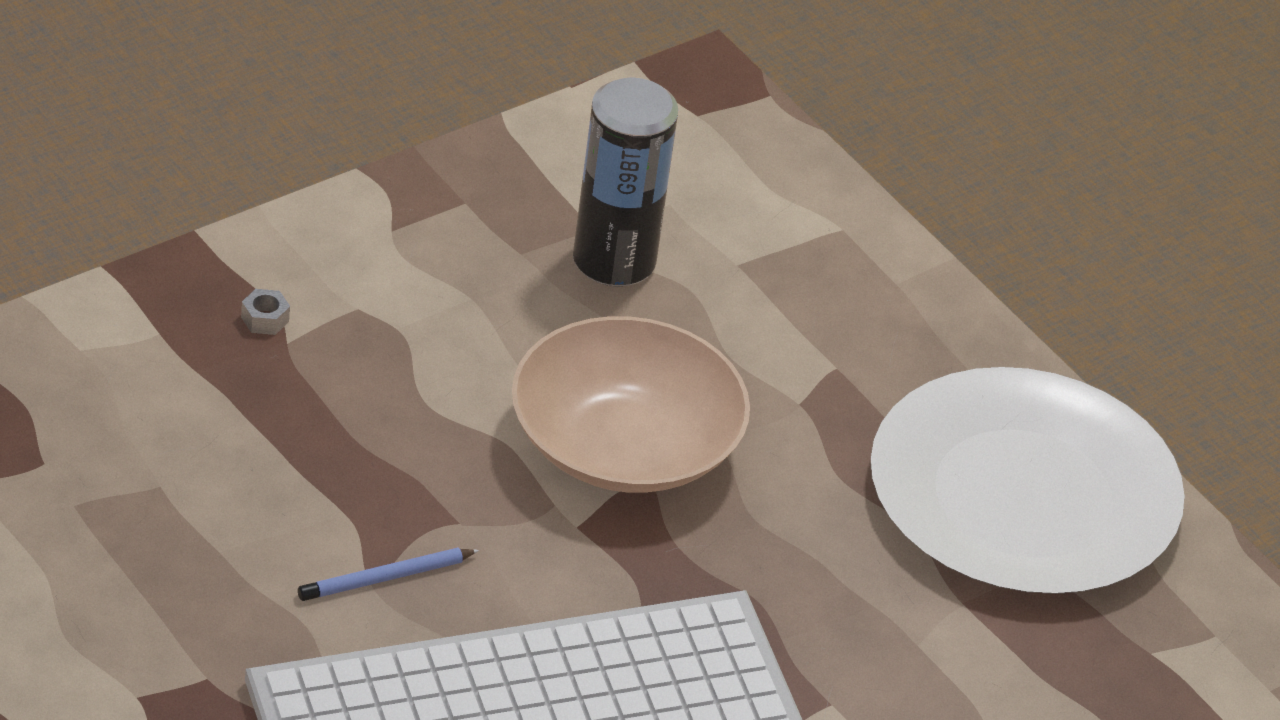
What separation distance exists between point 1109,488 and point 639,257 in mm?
328

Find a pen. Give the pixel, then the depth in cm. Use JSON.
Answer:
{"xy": [383, 573], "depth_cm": 268.9}

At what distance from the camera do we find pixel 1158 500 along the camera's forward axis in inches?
109.90

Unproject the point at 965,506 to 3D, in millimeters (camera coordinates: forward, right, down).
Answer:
(2784, 196, 88)

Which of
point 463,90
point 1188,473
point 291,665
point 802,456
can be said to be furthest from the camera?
point 463,90

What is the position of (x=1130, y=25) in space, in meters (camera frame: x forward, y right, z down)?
(4.560, 0.485, -0.330)

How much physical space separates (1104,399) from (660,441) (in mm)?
279

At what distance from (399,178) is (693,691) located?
47.7cm

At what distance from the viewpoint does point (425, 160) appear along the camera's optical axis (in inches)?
116.79

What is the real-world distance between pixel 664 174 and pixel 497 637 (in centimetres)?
35.0

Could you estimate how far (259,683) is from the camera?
8.560 feet

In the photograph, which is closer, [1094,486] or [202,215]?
[1094,486]

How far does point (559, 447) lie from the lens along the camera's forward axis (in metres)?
2.781

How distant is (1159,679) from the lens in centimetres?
270.3

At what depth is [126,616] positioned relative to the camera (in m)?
2.654

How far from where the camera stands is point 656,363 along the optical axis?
111.31 inches

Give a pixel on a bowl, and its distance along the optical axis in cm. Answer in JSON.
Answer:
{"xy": [630, 403], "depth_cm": 281.9}

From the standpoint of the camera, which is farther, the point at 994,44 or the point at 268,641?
the point at 994,44

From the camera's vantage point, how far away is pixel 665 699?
2628 mm
